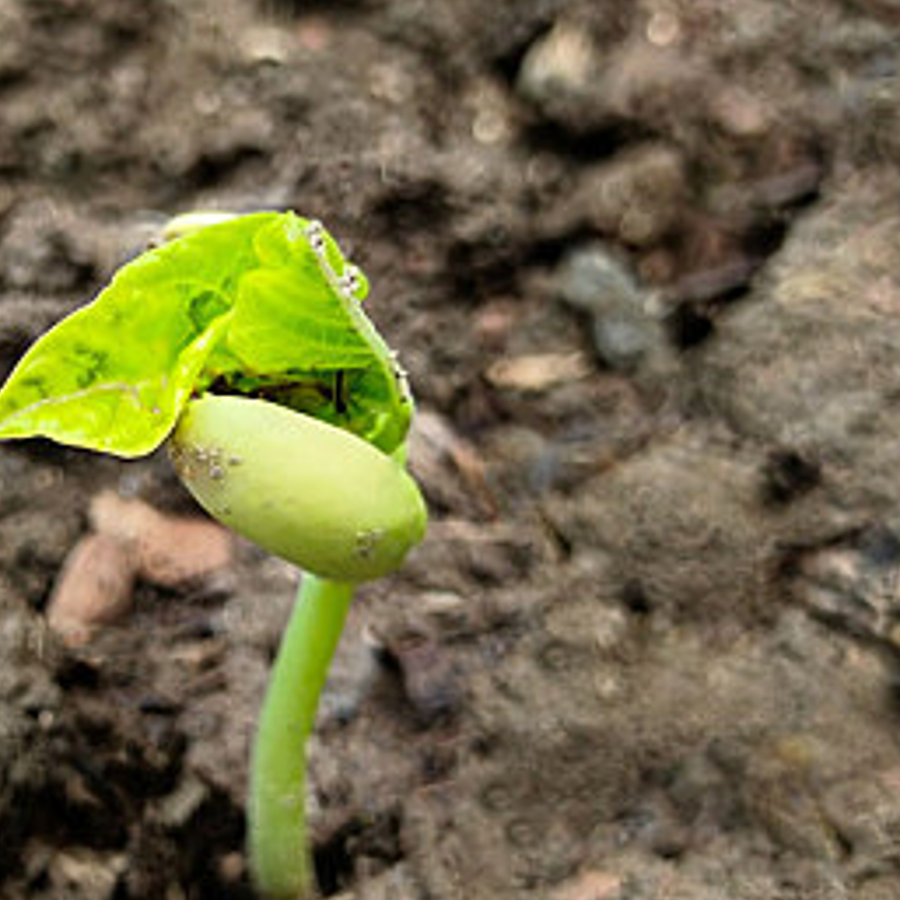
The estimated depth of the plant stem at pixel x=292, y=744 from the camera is 8.4 inches.
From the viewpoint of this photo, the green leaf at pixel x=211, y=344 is 7.2 inches away.
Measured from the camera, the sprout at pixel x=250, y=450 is 7.1 inches away.
